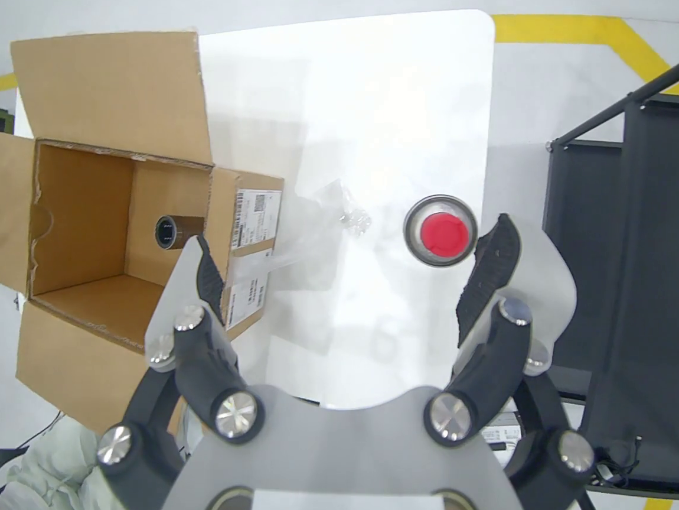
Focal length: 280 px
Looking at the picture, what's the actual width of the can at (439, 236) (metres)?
0.060
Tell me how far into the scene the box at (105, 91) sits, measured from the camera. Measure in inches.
10.8
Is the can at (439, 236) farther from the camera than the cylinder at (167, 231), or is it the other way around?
cylinder
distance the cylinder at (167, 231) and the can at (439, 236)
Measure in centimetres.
39.0
